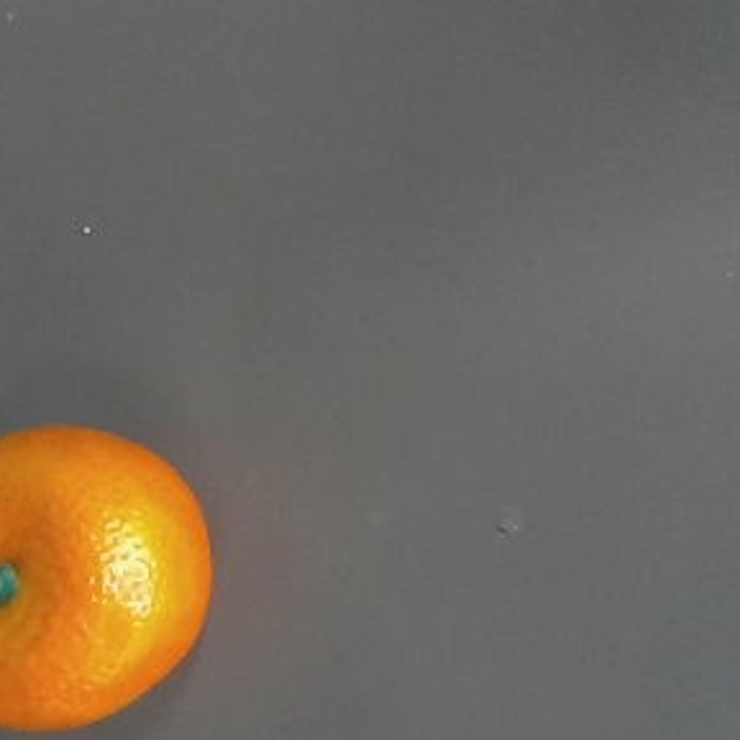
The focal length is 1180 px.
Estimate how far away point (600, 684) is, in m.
0.306
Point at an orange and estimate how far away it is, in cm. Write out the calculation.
Position in the image: (52, 567)
Opposite edges: (48, 426), (48, 728)
Size in the image = 728 − 426 = 302 px
Real size ≈ 6.9 cm
Depth = focal length × real size / size in the image = 1180 × 6.9 / 302 = 27.0 cm
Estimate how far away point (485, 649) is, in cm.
30.8
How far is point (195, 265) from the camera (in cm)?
32.6
